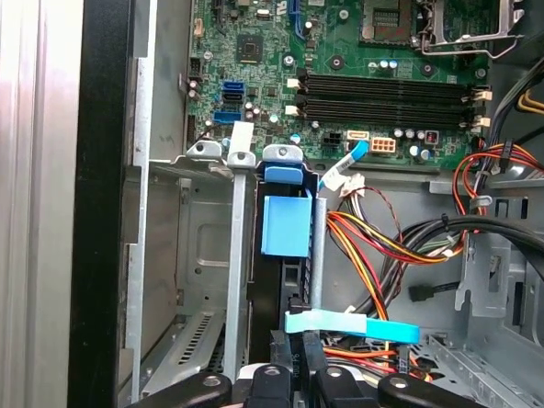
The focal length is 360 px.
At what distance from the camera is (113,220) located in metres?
0.142

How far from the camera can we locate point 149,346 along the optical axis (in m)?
0.222

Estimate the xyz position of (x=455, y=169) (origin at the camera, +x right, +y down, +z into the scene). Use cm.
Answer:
(15.2, -2.8, 30.0)

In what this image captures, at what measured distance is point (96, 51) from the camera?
141 millimetres

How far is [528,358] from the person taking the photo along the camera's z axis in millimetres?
233

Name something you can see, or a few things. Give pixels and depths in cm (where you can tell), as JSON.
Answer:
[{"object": "motherboard", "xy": [345, 58], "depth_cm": 29.6}, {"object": "light-blue ribbon cable", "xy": [349, 326]}]

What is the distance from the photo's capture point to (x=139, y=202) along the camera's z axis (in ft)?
0.494

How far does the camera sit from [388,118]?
0.291m

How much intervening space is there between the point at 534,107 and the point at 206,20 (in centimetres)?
25.7

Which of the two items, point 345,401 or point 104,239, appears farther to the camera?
point 104,239

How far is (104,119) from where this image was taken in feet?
0.464

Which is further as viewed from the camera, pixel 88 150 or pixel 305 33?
pixel 305 33

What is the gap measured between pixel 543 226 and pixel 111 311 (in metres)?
0.251

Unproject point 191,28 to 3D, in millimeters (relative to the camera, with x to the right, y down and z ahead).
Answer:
(-65, -142, 294)

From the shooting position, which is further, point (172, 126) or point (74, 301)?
point (172, 126)

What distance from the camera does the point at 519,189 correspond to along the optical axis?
24.9cm

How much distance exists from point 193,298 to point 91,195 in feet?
0.622

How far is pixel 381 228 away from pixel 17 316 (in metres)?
0.331
